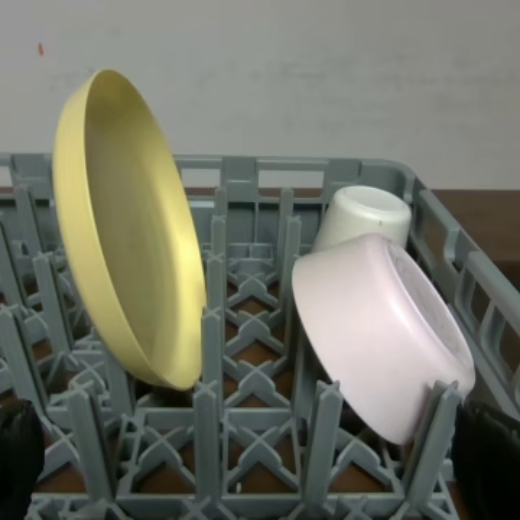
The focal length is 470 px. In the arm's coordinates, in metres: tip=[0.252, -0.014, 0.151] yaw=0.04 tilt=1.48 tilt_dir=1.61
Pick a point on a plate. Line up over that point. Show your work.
Plate: pixel (127, 230)
Where the gripper would land: below the image
Error right in the image ≈ -0.072 m
Error up in the image ≈ 0.196 m
Image right, in the arm's axes = (cos(yaw), sin(yaw)) = (cos(0.04), sin(0.04)) = (0.999, 0.040)
Image up, in the arm's axes = (-sin(yaw), cos(yaw)) = (-0.040, 0.999)
Move = error right · image right + error up · image up = -0.072 · (0.999, 0.040) + 0.196 · (-0.040, 0.999) = (-0.080, 0.193) m
Goal = tip + move = (0.252, -0.014) + (-0.080, 0.193) = (0.172, 0.179) m
Distance to move = √((-0.080)² + 0.193²) = 0.209 m
Already lined up (within 0.02 m)? 0.209 ≥ 0.02, so no
